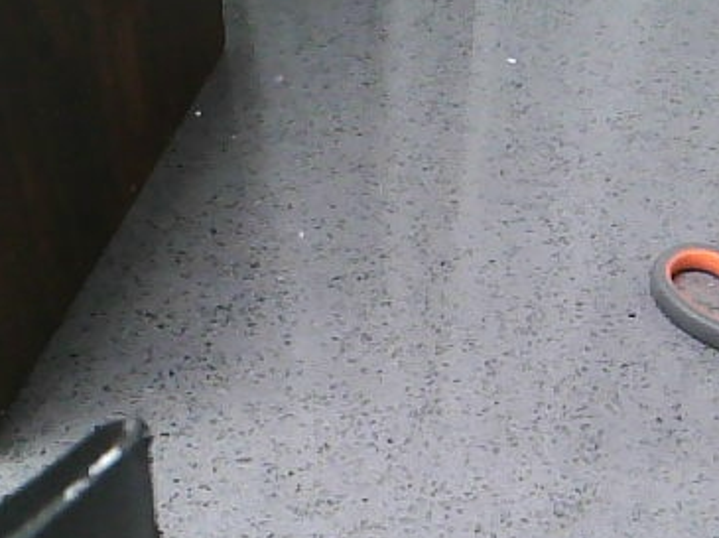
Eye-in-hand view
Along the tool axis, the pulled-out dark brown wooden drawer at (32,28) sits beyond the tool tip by 19.7 cm.
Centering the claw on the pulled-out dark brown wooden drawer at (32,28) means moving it 13.1 cm to the left and 2.4 cm up.
